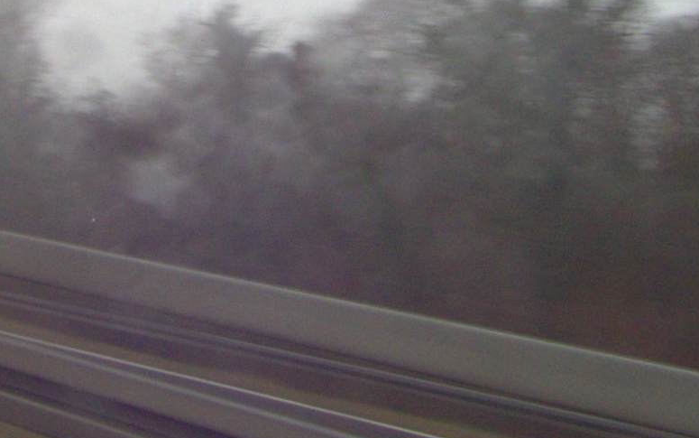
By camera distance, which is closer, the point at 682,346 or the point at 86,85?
the point at 682,346

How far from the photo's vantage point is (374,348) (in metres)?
21.9

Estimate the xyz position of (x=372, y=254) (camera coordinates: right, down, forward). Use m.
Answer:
(0.55, 0.96, 26.55)

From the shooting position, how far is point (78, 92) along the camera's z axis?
181 ft

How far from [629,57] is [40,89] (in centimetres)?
3092

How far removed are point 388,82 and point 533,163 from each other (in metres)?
14.5

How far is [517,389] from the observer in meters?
19.8

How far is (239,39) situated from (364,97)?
3494 centimetres

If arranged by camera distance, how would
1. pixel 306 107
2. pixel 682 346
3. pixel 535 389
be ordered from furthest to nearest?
1. pixel 306 107
2. pixel 682 346
3. pixel 535 389

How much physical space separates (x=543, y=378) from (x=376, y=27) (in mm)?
38898

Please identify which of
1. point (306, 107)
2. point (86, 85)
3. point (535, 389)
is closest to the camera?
point (535, 389)

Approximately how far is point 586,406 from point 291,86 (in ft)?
88.2

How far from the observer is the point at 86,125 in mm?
55902

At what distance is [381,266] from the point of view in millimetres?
26556

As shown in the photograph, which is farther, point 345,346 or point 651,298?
point 651,298

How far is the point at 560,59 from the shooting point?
56452 mm

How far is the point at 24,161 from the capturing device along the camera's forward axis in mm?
54676

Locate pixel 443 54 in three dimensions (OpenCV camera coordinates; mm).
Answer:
(5576, -9881, 57099)

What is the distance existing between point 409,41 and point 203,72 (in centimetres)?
1416

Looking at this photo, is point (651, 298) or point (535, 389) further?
point (651, 298)

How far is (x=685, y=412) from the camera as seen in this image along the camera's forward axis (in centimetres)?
1887

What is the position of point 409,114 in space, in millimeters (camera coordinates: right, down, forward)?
(2546, -4652, 42050)

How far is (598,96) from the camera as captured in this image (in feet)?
118
